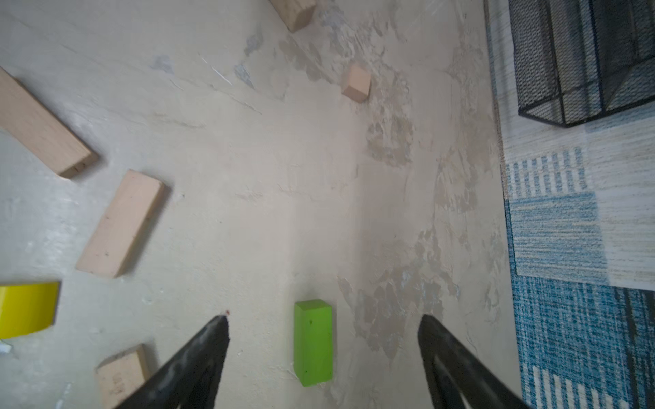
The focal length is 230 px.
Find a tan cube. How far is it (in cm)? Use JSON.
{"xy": [355, 87], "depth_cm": 28.0}
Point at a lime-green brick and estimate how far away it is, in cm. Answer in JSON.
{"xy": [312, 313], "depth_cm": 21.3}
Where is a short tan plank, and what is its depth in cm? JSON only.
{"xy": [103, 259], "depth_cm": 16.7}
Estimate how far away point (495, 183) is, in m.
0.415
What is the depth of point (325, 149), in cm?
27.4
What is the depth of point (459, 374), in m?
0.069
